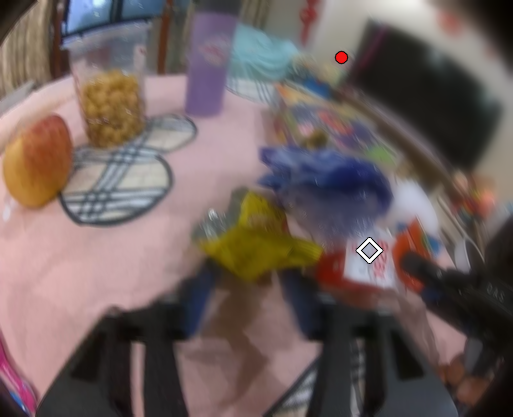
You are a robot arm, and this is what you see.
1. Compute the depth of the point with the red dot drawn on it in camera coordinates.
1.226 m
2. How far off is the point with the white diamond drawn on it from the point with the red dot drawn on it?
1.955 m
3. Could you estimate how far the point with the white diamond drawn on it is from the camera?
0.119 m
